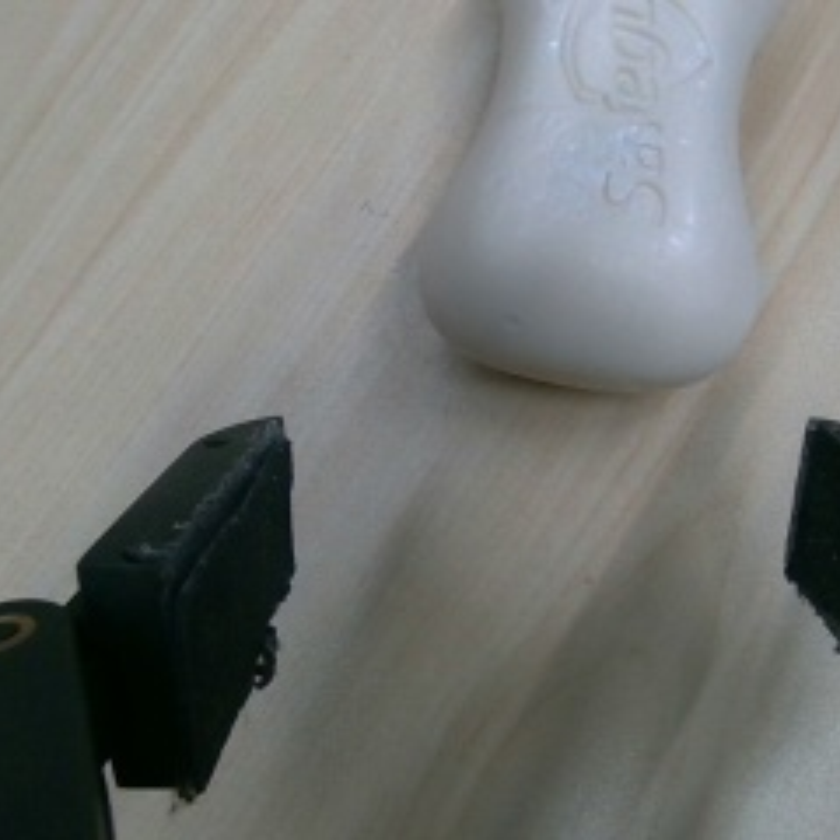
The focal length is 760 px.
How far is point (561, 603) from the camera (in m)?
0.127
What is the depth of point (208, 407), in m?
0.138
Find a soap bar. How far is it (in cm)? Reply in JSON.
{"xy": [600, 194], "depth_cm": 10.7}
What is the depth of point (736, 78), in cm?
11.6
